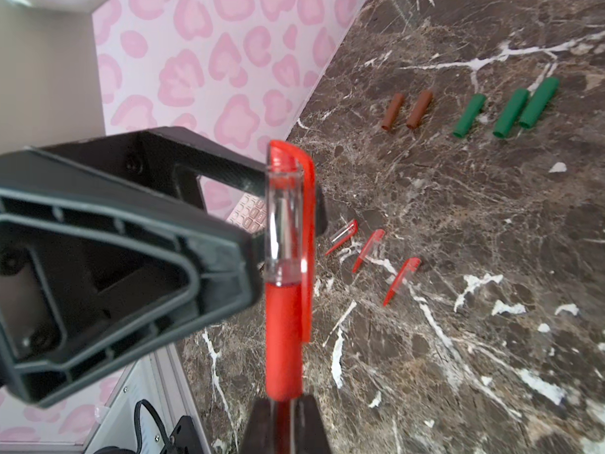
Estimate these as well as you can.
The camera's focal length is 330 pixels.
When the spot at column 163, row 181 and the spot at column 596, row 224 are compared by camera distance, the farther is the spot at column 596, row 224.
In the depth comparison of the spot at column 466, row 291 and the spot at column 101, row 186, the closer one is the spot at column 101, row 186.
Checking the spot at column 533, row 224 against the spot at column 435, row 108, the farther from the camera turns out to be the spot at column 435, row 108.
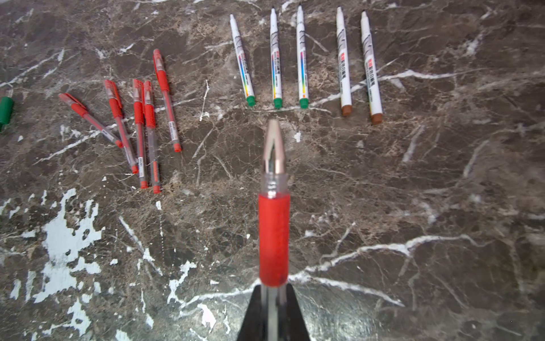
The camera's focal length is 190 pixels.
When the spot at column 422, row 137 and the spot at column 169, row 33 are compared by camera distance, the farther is the spot at column 169, row 33.
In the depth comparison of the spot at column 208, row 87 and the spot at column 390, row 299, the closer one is the spot at column 390, row 299.
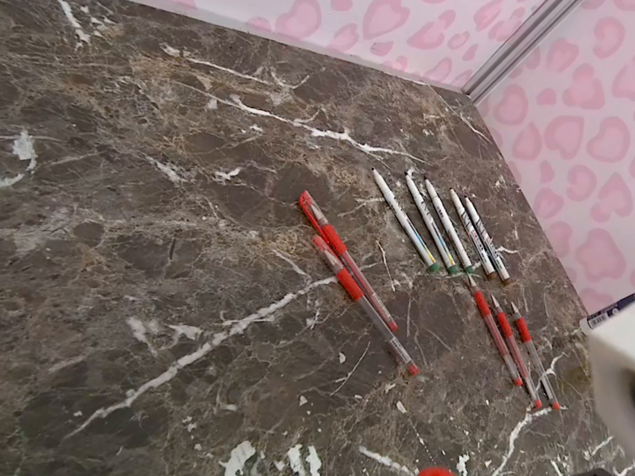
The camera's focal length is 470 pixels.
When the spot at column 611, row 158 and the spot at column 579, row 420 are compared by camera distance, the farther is the spot at column 611, row 158.
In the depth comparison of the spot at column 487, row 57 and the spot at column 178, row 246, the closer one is the spot at column 178, row 246.
